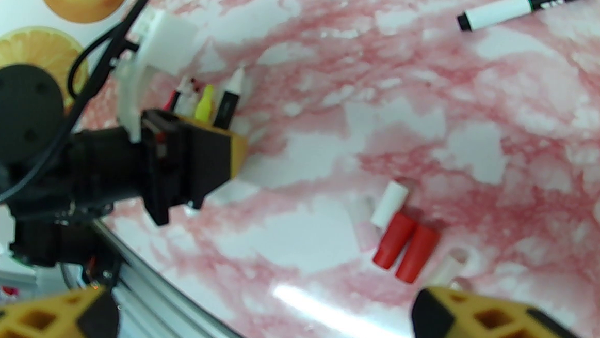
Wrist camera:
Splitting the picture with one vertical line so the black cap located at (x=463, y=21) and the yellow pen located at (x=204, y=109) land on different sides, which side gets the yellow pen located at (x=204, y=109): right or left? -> Left.
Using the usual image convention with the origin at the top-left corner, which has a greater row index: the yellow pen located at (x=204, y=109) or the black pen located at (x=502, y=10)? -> The yellow pen.
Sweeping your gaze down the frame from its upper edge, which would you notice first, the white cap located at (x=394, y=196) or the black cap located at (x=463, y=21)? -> The black cap.
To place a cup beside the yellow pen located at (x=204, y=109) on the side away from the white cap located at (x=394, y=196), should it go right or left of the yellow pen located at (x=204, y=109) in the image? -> Left.
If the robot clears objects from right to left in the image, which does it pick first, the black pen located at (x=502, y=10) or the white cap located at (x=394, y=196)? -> The black pen.
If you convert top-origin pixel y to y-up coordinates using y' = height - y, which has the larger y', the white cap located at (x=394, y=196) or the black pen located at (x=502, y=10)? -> The black pen.
